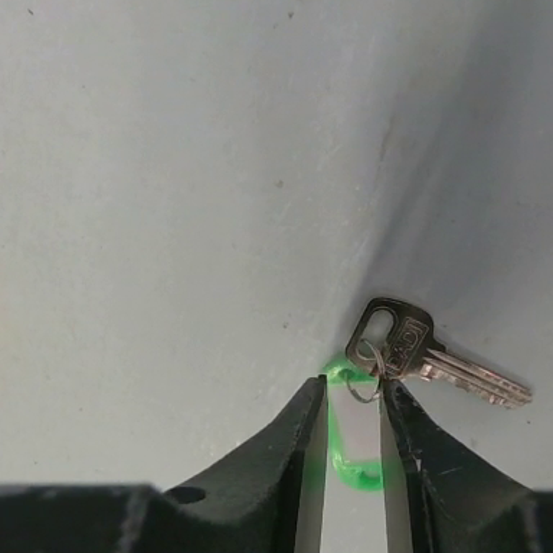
the silver key near x=411, y=350 forward separation from the gripper tips along the approach axis: 0.012m.
the silver key near x=411, y=350 horizontal offset from tool tip: Right by 0.016m.
